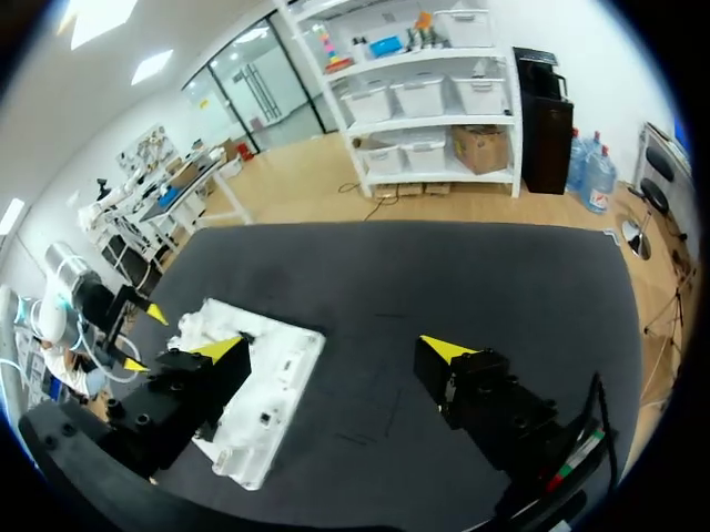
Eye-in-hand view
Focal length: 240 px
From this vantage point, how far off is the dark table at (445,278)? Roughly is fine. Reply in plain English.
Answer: 30 cm.
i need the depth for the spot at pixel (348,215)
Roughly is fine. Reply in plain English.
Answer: That's 161 cm.
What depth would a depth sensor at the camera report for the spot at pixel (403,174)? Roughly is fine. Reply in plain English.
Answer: I'd estimate 145 cm.
